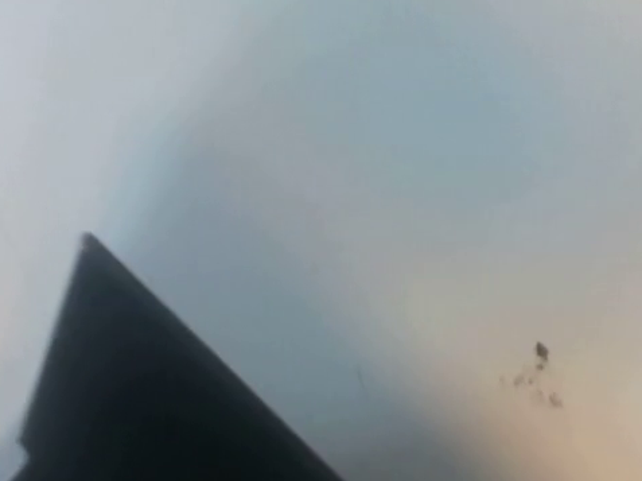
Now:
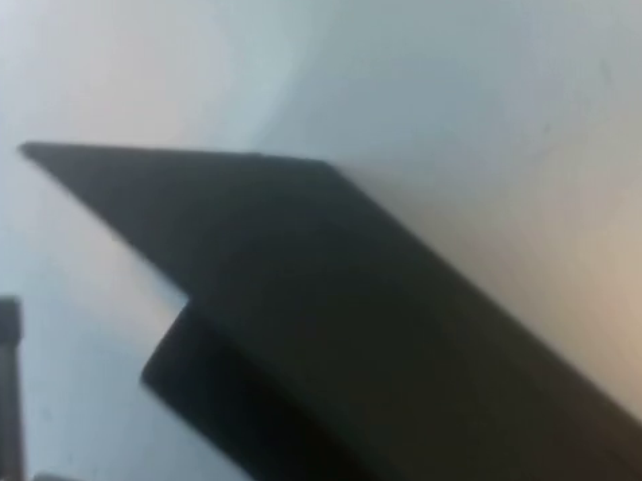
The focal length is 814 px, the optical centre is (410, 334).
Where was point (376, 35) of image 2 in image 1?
[174, 302]
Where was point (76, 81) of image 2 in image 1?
out of view
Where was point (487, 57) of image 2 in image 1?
[271, 332]
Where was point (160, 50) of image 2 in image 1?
out of view
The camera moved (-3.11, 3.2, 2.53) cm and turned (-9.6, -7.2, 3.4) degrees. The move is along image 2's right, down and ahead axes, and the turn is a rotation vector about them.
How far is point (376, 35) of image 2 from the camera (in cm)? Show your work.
Same point in image 1: (174, 302)
Lens distortion: small
Corrected for the turn = (174, 302) rotated by (9.6, 7.2, -3.4) degrees = (273, 177)
Parallax in y = 177 - 35 = 142 px
Pixels from centre = 177 - 334 = -157 px
Depth = (focal length * move down - pixels from centre * move ahead) / parallax = (814 * 3.2 - (-157) * 2.53) / 142 = (2604.8 - (-397.21)) / 142 = 3002.01 / 142 = 21.1 cm
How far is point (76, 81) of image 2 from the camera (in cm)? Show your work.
Same point in image 1: out of view, so can't triangulate
Depth ≈ 25.3 cm
